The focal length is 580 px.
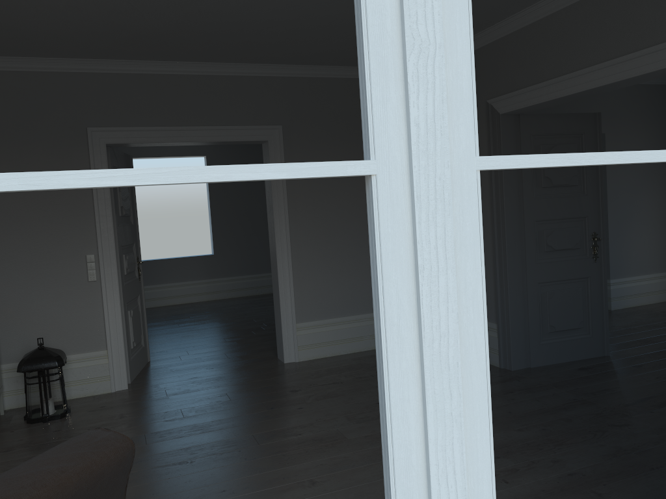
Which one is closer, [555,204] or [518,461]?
[518,461]

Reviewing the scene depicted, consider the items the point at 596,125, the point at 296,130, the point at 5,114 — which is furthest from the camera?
the point at 296,130

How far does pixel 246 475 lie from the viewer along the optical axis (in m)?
3.13

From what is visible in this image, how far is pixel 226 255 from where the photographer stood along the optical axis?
985 cm

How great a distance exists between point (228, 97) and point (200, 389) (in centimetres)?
254

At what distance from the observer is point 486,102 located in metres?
4.74

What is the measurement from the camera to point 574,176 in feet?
15.7

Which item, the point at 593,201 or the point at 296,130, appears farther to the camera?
the point at 296,130

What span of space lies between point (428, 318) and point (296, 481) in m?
2.59

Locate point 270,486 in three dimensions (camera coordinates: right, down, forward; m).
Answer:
(-0.32, 1.25, 2.98)

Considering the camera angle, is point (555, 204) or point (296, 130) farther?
point (296, 130)

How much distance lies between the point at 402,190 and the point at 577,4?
3.72 metres

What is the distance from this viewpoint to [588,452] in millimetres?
3130

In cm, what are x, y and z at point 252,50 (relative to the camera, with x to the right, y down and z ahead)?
(-65, -159, 469)

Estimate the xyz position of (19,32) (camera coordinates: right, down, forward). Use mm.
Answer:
(-2114, -1443, 3894)

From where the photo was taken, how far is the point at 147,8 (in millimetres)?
3611

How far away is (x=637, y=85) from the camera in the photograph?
686cm

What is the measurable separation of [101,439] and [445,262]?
4.45ft

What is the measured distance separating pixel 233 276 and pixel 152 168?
31.0ft

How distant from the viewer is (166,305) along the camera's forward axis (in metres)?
9.48

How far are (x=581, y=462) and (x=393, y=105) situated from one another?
2.93m

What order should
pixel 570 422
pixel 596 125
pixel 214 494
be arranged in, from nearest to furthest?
1. pixel 214 494
2. pixel 570 422
3. pixel 596 125

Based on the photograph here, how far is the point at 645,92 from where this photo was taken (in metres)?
6.92
